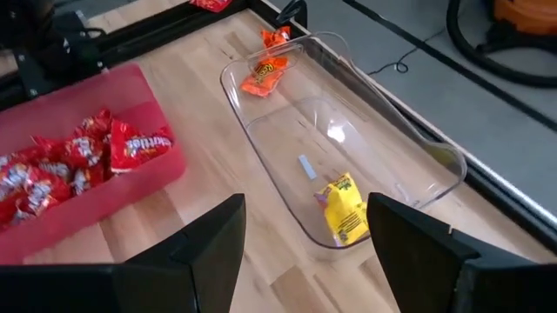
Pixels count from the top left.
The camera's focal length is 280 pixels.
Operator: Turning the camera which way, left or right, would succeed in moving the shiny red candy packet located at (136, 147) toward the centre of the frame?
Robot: left
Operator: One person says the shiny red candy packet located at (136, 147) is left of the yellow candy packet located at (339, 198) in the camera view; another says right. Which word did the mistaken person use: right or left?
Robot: right
